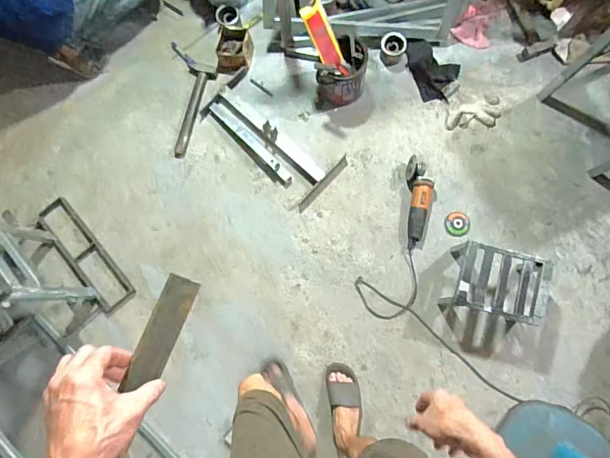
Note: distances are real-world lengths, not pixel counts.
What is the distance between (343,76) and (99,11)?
34.34 inches

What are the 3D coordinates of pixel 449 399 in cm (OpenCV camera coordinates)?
(20.2, 23.9, 56.7)

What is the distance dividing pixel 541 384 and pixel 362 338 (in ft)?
1.946

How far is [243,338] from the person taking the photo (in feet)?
4.559

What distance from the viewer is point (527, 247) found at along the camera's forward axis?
1.393 metres

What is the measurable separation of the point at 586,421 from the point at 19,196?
206.1 cm

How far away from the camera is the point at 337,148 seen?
4.858 ft

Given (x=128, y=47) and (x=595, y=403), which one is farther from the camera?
(x=128, y=47)

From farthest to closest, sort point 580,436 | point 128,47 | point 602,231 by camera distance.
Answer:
1. point 128,47
2. point 602,231
3. point 580,436

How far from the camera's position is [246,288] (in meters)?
1.413

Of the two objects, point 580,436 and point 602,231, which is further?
point 602,231

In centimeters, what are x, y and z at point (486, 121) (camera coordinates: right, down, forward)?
(65.6, -39.0, 146.2)

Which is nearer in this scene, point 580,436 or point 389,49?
point 580,436

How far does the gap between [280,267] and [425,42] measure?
3.233 ft

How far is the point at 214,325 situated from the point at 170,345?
974 millimetres

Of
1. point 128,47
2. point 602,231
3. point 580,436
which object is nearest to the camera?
point 580,436

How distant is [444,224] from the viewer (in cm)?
140.7

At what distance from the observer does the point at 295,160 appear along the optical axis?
146.5 cm

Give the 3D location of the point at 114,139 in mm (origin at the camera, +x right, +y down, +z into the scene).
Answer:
(-720, -339, 1525)

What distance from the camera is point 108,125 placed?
1.539 meters

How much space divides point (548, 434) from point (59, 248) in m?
1.732

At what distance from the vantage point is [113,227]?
145.6cm

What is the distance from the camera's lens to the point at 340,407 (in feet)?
4.230
